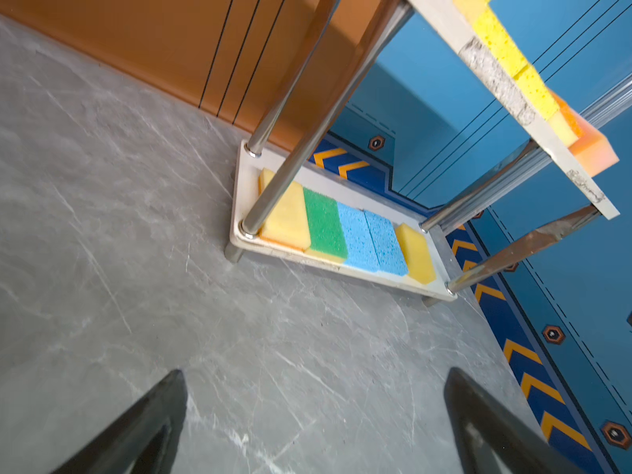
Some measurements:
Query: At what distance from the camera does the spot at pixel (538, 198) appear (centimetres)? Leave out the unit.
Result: 77.4
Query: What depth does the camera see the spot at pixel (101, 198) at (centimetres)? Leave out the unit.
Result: 32.9
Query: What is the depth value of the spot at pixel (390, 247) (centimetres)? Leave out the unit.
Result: 49.7
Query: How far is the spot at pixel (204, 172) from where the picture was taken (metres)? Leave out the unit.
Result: 0.446
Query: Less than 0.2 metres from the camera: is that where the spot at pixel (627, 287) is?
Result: No.
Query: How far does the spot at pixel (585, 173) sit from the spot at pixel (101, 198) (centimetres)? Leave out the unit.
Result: 59.0
